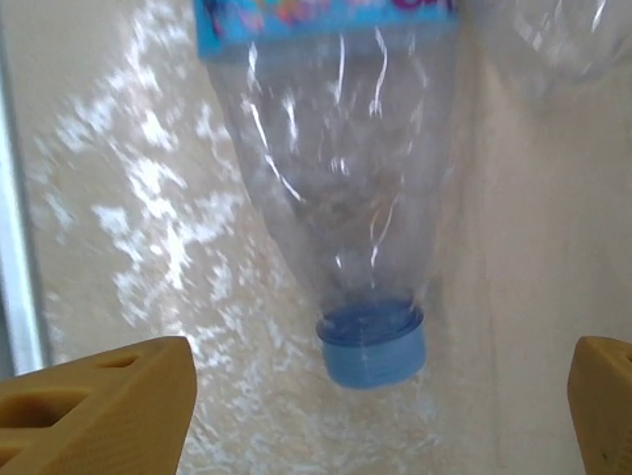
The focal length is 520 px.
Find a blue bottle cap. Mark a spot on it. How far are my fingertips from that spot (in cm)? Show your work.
Where the fingertips would meet: at (382, 360), depth ≈ 9.4 cm
Blue bottle cap: at (374, 340), depth ≈ 14.7 cm
Ahead = object depth - fingertip depth = 14.7 - 9.4 = 5.3 cm
Right of the fingertips ≈ -0.2 cm
Down from the fingertips ≈ 1.4 cm
Total distance = sqrt(ahead^2 + right^2 + down^2) = sqrt(5.3^2 + (-0.2)^2 + 1.4^2) = 5.5 cm
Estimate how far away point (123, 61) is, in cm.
17.2
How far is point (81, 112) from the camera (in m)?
0.172
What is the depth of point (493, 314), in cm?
18.1
